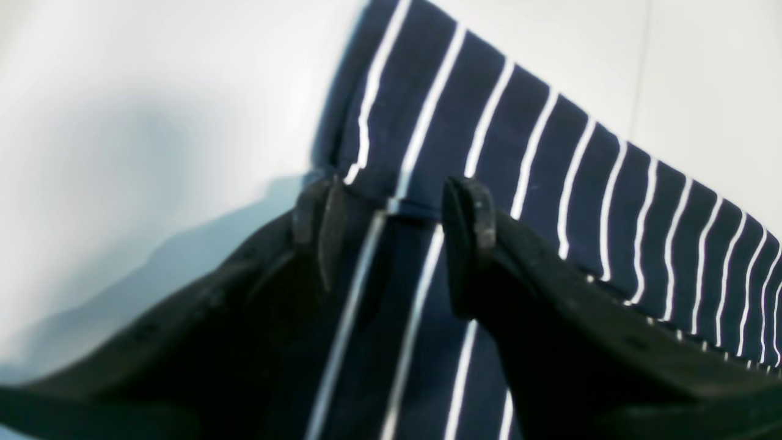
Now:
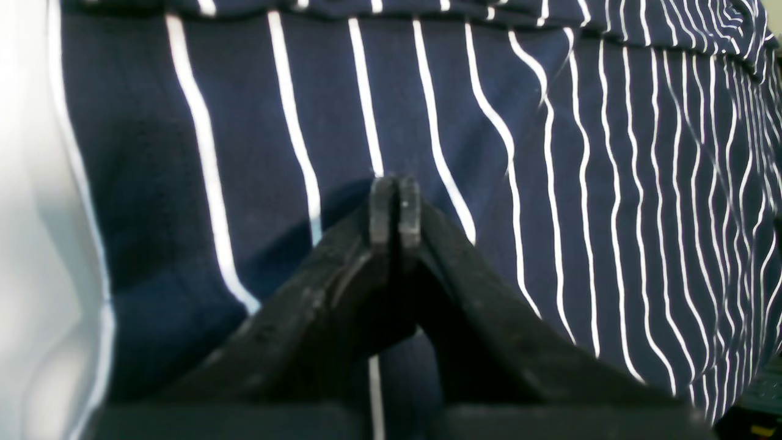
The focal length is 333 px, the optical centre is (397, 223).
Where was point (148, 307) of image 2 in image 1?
moved
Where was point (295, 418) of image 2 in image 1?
on the gripper
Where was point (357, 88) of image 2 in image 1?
out of view
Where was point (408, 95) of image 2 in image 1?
out of view
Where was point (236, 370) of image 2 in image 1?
on the gripper
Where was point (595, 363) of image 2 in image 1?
on the gripper
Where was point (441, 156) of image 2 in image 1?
out of view
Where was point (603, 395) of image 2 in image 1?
on the gripper
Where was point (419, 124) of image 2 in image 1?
out of view
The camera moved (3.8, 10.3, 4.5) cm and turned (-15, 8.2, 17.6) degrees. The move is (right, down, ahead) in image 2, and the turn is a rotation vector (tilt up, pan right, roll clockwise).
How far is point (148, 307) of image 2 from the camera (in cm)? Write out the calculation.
Match in image 1: it moved, so can't triangulate
Depth ≈ 8.8 cm
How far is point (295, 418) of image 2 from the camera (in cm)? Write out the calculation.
Match in image 1: it moves with the camera, so can't triangulate
Depth ≈ 3.9 cm
